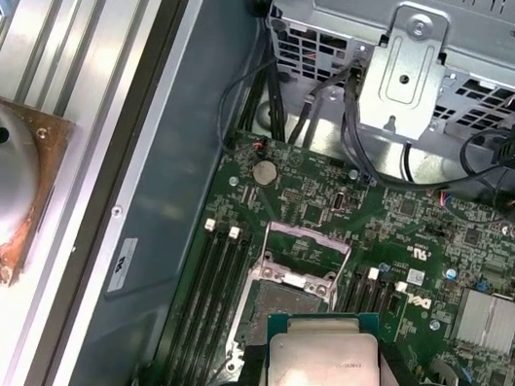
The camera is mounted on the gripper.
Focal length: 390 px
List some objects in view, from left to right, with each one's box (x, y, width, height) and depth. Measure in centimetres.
1. black cable: [215, 58, 59, 97]; 31.1 cm
2. black cable: [267, 60, 18, 81]; 34.1 cm
3. black cable: [288, 66, 62, 78]; 34.6 cm
4. black cable: [345, 74, 155, 118]; 25.8 cm
5. black RAM slot: [361, 280, 20, 33]; 31.2 cm
6. black RAM slot: [375, 283, 19, 37]; 31.1 cm
7. black cable: [402, 143, 13, 40]; 32.8 cm
8. black cable: [460, 129, 51, 64]; 31.3 cm

